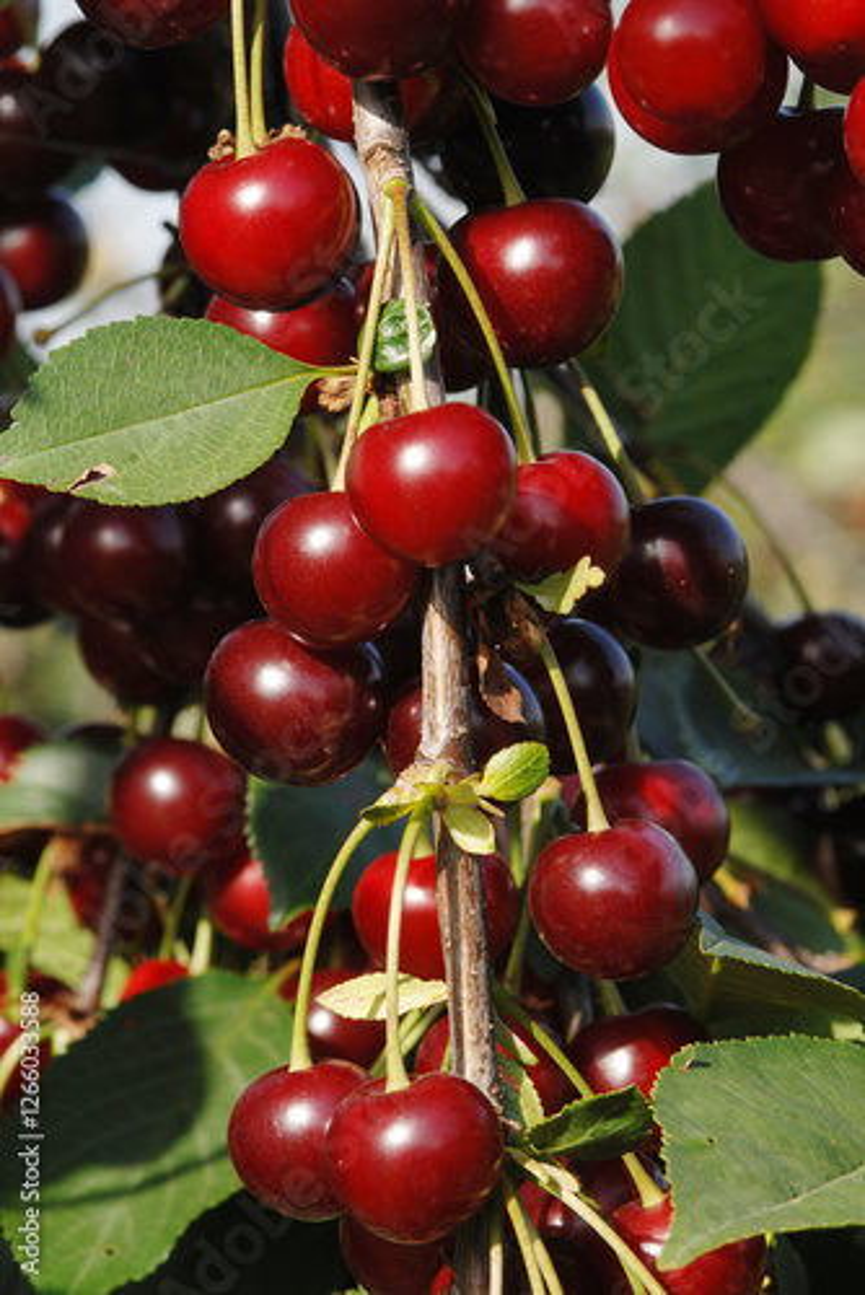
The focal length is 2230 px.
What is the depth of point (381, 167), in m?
0.251
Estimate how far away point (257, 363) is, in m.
0.261
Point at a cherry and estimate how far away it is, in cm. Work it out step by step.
Position in the image: (293, 705)
Endpoints: (205, 677), (379, 731)
Size in the image = √((379 - 205)² + (731 - 677)²) = 182 px
True size ≈ 2.2 cm
Depth = focal length · true size / size in the image = 2230 · 2.2 / 182 = 27.0 cm
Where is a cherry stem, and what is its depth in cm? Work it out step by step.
Position in the image: (480, 319)
Endpoints: (415, 190), (532, 462)
Size in the image = √((532 - 415)² + (462 - 190)²) = 296 px
True size ≈ 3.3 cm
Depth = focal length · true size / size in the image = 2230 · 3.3 / 296 = 24.9 cm
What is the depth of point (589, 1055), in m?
0.280
